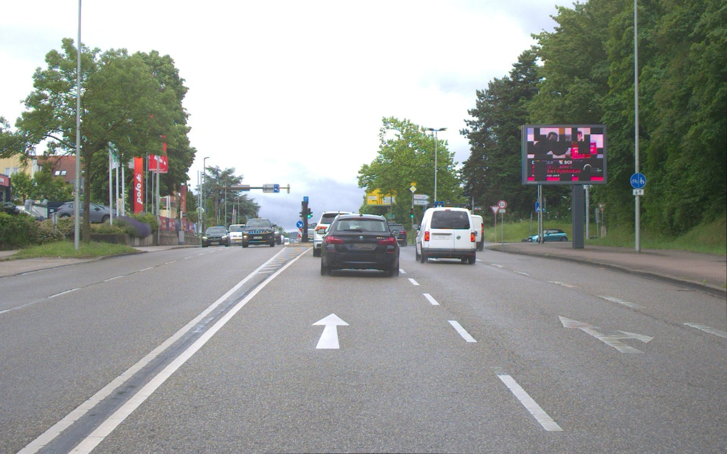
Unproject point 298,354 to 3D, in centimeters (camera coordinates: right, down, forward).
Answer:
(-66, 138, 1360)

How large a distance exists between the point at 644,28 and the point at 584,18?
1094 centimetres

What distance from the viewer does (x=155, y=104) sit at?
173 feet

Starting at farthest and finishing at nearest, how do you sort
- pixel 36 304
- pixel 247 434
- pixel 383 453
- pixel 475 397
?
1. pixel 36 304
2. pixel 475 397
3. pixel 247 434
4. pixel 383 453

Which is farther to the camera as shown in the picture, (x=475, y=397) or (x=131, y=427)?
(x=475, y=397)

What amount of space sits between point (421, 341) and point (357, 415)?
5.53 meters

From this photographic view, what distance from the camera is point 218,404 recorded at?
1022cm

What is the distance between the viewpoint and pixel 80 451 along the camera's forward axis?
26.9ft

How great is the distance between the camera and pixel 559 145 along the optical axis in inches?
2382

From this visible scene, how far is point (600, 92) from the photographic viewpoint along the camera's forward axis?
68.5 meters

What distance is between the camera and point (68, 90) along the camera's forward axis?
5302 centimetres

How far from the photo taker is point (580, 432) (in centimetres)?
906

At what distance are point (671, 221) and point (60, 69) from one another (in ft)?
96.4

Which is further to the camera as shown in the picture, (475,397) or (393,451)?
(475,397)

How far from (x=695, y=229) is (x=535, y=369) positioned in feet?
166

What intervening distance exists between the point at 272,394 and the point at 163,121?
43032 mm

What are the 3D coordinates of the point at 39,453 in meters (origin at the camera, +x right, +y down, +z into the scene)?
(-2.01, 1.43, 8.08)

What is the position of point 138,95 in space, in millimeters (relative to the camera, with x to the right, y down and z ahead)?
(-9585, -5406, 55806)

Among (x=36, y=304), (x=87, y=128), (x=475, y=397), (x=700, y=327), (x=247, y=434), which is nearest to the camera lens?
(x=247, y=434)

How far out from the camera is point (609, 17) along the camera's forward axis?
226 ft

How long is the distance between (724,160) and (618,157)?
30.1 feet

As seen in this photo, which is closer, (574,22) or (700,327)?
(700,327)

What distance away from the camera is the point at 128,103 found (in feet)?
170
